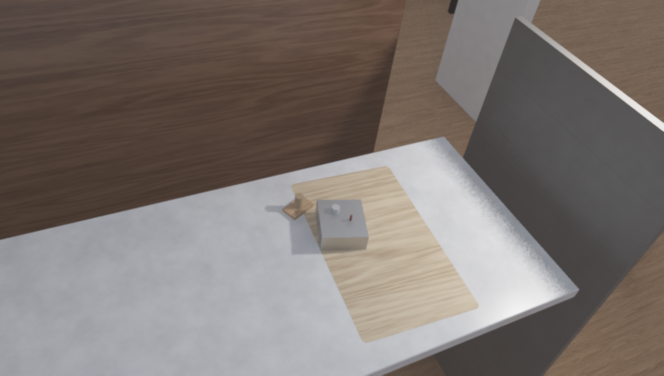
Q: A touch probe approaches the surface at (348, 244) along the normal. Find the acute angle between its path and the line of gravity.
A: about 90 degrees
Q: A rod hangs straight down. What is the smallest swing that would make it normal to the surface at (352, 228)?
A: about 0 degrees
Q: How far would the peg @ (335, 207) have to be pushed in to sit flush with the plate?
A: about 1.2 centimeters
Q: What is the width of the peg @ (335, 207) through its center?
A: about 1.7 centimeters
